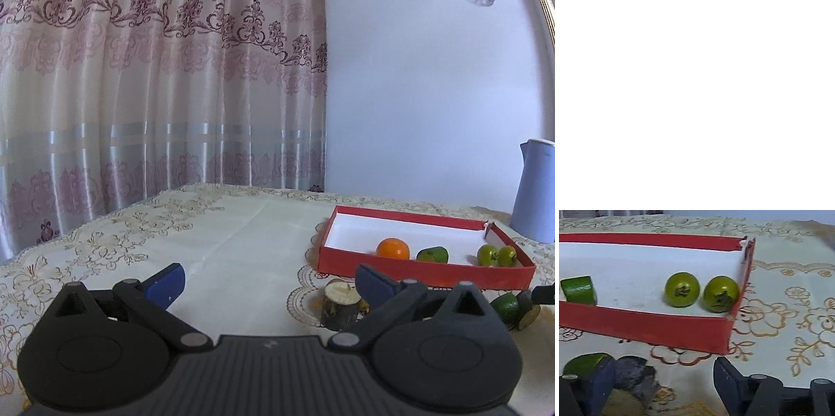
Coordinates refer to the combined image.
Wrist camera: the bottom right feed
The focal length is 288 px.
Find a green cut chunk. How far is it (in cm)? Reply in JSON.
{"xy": [579, 289], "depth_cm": 27.5}
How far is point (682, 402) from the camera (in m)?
0.183
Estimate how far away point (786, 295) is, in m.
0.296
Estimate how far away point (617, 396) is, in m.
0.158
